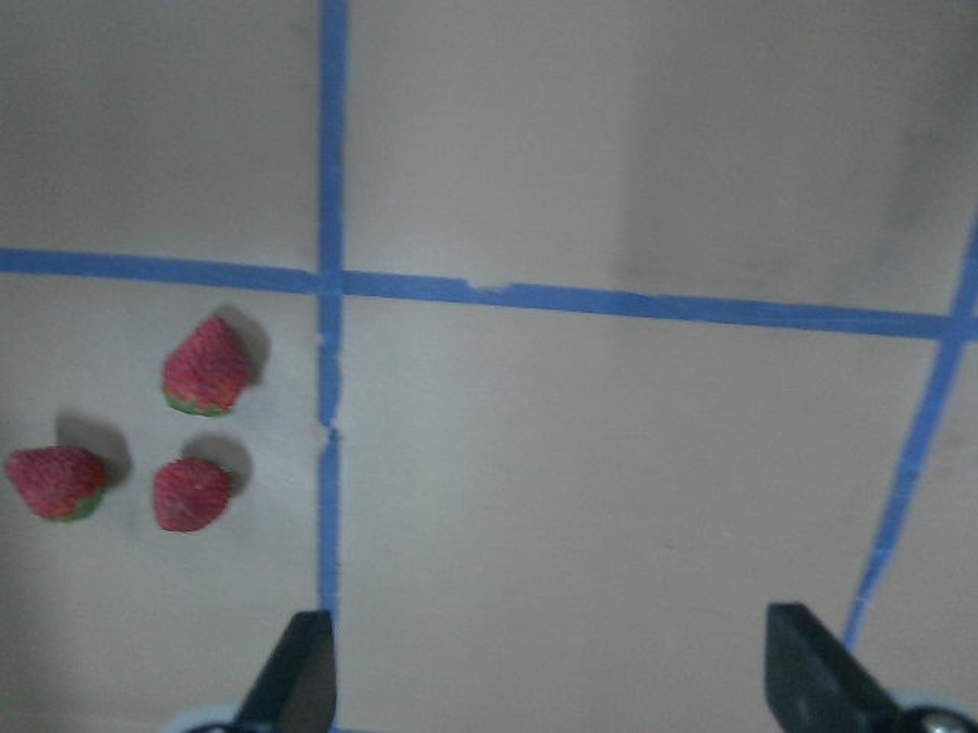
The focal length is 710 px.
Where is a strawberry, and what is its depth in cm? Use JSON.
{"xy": [58, 480], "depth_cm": 30.7}
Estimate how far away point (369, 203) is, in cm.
28.0
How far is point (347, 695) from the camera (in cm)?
37.3
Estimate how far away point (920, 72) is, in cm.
25.5
